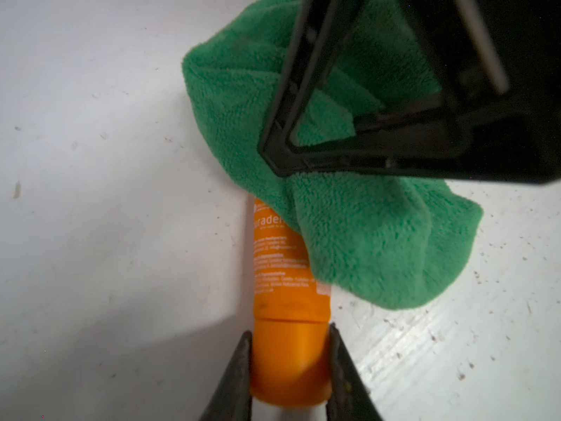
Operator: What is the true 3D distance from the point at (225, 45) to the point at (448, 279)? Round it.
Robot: 0.12 m
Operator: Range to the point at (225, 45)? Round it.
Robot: 0.09 m
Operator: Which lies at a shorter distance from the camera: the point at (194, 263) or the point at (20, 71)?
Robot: the point at (194, 263)
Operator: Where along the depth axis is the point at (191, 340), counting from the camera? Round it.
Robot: 0.10 m
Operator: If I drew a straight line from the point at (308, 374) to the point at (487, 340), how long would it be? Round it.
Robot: 0.09 m
